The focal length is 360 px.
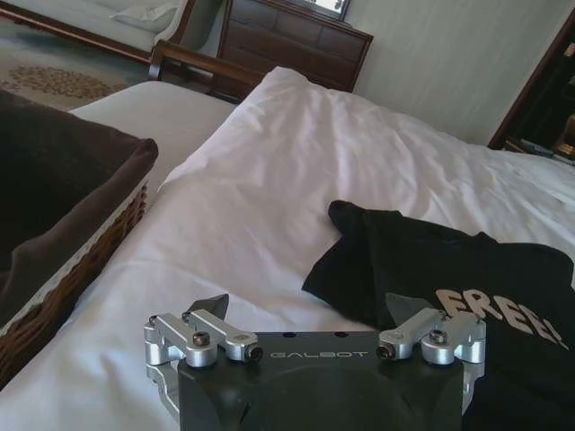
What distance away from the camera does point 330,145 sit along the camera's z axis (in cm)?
81.1

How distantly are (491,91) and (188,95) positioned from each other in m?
2.97

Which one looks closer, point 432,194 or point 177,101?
point 432,194

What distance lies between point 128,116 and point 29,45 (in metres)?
2.33

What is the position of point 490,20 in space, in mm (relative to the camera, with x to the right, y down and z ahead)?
(1687, -1671, 2930)

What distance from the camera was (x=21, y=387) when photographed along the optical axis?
0.666 feet

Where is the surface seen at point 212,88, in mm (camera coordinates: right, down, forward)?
(-621, -1072, 2871)

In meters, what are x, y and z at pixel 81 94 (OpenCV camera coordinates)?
(-1.272, -0.770, 2.154)

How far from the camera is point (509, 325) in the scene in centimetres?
41.0

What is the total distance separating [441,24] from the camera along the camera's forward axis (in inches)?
116.85

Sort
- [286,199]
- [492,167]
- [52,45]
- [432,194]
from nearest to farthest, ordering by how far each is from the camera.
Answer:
[286,199], [432,194], [492,167], [52,45]

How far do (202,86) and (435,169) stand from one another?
99.79 inches

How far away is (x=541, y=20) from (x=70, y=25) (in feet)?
12.03

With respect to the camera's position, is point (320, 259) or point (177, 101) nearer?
point (320, 259)

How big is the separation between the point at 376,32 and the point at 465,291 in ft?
10.25

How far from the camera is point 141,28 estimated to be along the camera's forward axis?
250.2cm

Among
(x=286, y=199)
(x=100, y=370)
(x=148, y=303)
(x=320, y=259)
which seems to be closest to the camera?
(x=100, y=370)

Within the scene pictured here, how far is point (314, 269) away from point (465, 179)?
73.6 cm

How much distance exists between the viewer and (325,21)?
2608mm

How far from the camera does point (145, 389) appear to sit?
22.1cm

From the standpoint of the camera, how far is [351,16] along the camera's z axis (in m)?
2.97

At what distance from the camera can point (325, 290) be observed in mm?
375

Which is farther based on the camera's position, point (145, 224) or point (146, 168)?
point (146, 168)
